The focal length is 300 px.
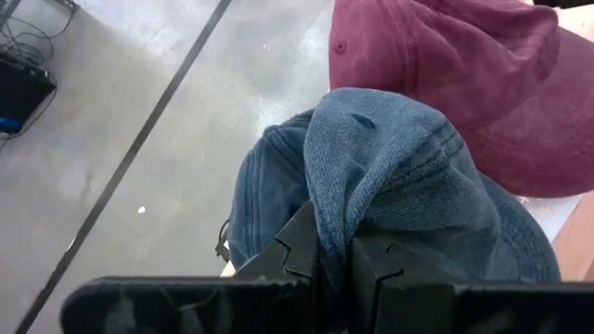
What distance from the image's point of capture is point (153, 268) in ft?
4.862

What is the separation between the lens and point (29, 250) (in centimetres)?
179.5

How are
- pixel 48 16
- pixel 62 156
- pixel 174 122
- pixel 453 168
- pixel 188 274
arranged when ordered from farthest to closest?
1. pixel 48 16
2. pixel 62 156
3. pixel 174 122
4. pixel 188 274
5. pixel 453 168

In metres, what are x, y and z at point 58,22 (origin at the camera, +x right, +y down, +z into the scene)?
(-1.799, -1.101, 2.227)

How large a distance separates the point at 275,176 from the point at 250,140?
1.270 m

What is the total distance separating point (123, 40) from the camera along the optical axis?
1.969m

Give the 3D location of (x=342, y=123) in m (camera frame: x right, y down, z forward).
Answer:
(0.015, -0.015, 0.102)

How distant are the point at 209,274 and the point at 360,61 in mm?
1385

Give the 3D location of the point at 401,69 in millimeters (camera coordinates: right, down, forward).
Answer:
(63, -62, 185)

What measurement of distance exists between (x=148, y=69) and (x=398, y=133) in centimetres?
206.4

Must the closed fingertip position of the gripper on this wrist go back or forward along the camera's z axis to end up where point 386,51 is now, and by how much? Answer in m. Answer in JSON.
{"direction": "forward", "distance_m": 0.071}

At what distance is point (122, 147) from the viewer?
5.712 feet

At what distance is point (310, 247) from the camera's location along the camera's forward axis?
0.071m

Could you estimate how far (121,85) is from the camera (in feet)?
6.141

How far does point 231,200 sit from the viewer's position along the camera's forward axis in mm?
1424

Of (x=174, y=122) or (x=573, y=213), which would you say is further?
(x=174, y=122)

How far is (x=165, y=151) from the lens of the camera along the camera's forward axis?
64.02 inches

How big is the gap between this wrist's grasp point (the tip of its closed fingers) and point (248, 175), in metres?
0.133

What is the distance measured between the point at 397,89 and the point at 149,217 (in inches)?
64.29

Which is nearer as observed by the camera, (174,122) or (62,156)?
(174,122)

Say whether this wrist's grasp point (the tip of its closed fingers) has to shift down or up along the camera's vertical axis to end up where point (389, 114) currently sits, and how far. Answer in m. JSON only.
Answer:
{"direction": "up", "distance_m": 0.039}

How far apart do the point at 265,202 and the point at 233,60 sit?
5.142ft

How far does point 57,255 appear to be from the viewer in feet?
5.629

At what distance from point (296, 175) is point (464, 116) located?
0.403ft

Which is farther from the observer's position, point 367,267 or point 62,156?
point 62,156

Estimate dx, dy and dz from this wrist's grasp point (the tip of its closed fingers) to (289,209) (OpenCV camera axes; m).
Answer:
(-0.017, 0.010, 0.114)

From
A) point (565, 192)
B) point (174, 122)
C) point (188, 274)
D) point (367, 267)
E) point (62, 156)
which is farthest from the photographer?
point (62, 156)
